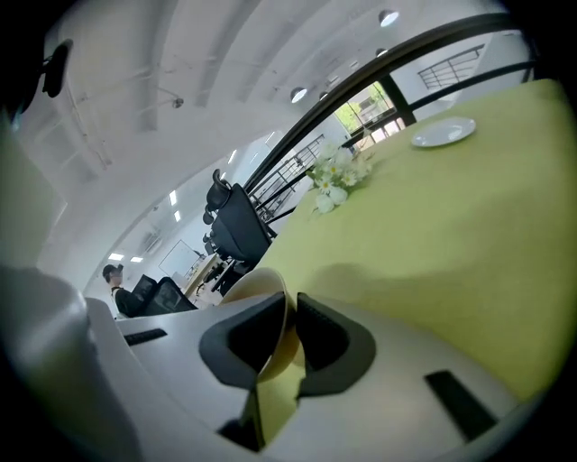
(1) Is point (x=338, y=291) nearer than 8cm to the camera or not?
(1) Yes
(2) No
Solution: 2
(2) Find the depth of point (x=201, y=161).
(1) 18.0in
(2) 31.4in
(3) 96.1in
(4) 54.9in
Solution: 3
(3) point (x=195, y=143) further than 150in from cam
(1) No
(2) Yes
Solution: 1
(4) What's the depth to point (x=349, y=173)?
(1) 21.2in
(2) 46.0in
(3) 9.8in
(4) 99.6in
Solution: 3
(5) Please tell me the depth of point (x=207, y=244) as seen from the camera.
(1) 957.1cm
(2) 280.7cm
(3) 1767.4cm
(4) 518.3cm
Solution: 2
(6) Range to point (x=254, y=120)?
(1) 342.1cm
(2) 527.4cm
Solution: 1
